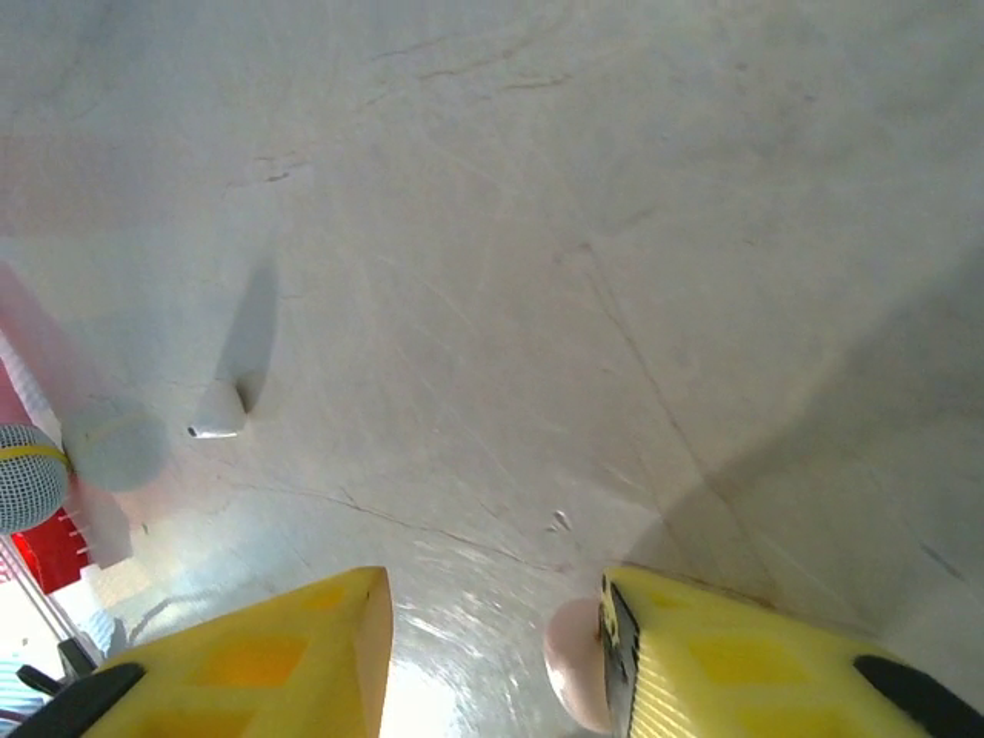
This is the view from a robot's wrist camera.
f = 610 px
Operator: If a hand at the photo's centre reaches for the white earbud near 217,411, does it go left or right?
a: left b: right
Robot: a
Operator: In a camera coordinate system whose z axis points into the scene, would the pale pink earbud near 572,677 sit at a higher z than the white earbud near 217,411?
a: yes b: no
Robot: b
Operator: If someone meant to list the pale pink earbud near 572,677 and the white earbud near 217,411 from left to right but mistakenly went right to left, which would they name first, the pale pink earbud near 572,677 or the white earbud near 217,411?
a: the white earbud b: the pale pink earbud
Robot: b
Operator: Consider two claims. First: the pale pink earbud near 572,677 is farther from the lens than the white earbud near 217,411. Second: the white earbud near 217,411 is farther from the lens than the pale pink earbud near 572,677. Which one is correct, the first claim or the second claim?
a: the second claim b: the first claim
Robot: a
